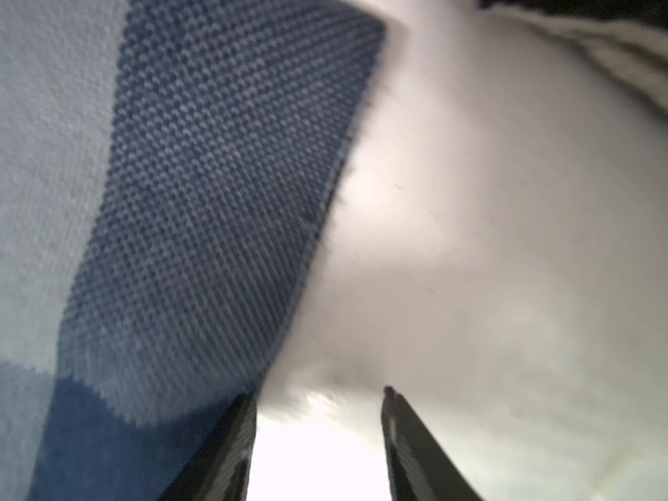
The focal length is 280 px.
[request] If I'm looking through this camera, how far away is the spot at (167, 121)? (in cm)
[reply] Close to 6.9 centimetres.
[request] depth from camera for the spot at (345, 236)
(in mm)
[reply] I'd estimate 93 millimetres.
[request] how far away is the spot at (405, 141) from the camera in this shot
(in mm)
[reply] Roughly 89 millimetres from the viewpoint.
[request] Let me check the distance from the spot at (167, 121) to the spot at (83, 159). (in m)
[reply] About 0.023 metres.
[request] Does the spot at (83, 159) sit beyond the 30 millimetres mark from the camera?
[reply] yes
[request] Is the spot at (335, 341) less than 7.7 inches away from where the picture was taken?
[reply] yes
